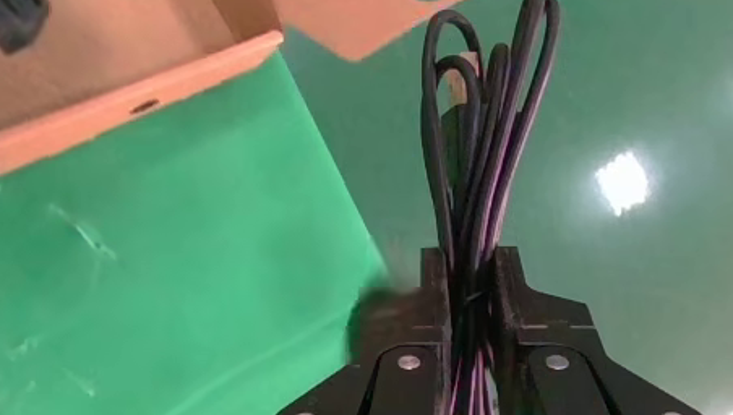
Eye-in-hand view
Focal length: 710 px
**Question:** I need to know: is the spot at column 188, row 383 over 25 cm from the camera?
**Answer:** yes

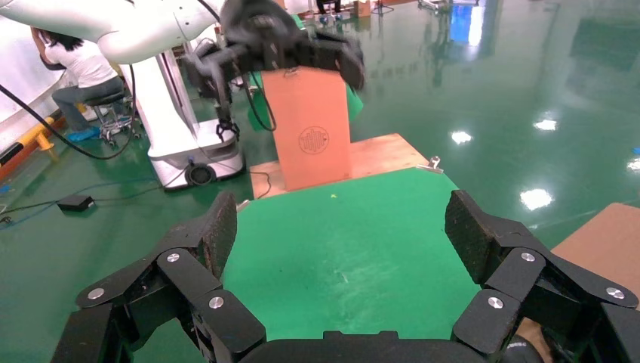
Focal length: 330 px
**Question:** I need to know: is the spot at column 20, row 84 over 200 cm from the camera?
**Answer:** yes

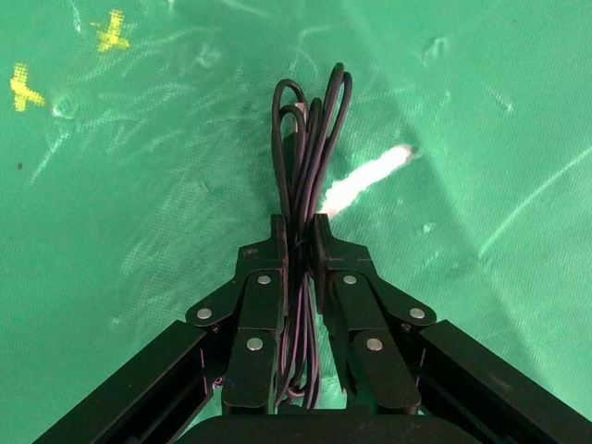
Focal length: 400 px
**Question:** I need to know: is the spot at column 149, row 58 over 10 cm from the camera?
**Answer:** yes

